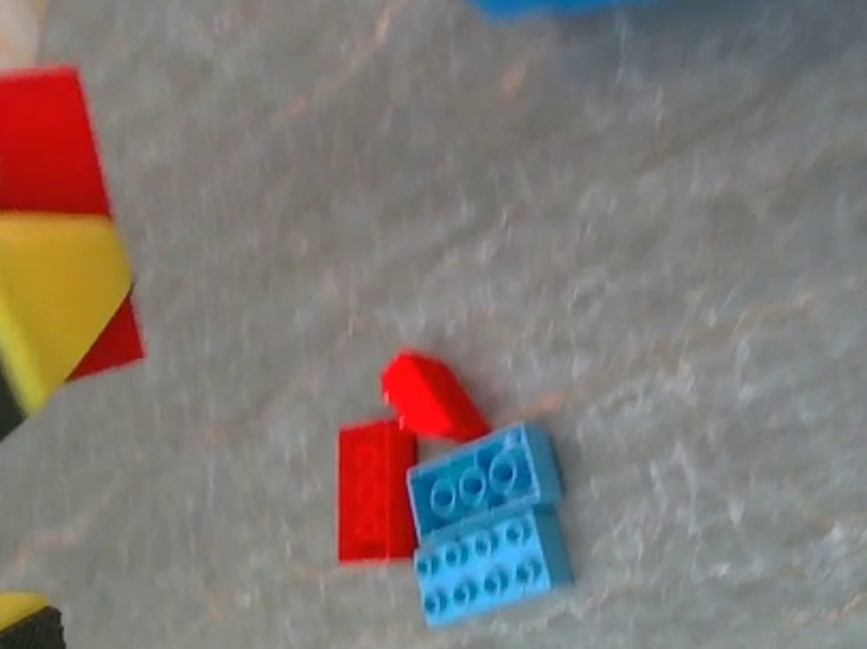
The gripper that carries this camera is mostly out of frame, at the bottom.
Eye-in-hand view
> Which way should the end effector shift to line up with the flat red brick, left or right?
left
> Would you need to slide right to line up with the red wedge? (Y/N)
N.
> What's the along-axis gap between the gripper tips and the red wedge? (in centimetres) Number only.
24.6
